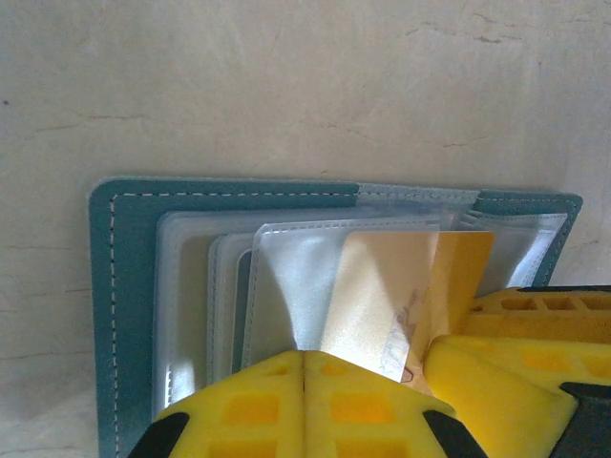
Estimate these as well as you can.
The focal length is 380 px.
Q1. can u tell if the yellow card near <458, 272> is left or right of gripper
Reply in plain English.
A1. My answer: right.

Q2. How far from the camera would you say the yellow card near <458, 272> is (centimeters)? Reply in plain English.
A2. Approximately 10.7 cm.

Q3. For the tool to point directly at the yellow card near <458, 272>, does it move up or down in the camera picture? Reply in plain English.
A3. Shift up, then it points at the yellow card near <458, 272>.

